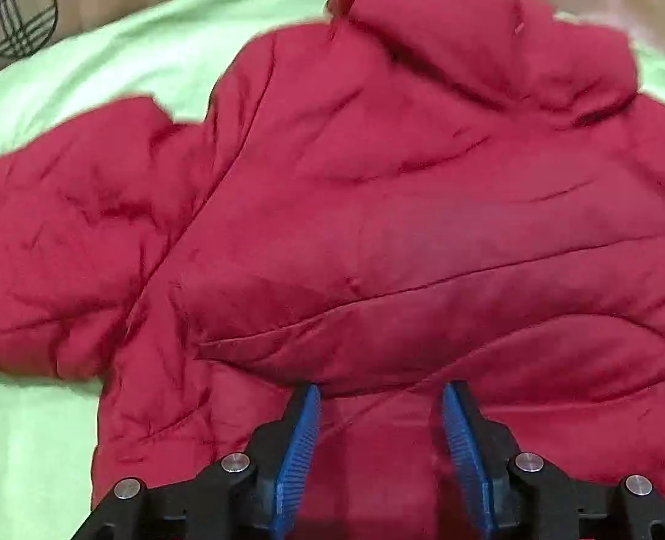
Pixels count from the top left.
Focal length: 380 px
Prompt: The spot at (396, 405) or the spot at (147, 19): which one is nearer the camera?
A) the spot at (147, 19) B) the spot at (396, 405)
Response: B)

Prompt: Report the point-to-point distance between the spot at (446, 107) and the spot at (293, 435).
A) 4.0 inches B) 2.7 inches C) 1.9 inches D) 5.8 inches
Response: D)

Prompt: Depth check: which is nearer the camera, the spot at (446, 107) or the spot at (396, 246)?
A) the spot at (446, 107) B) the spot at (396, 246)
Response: B)

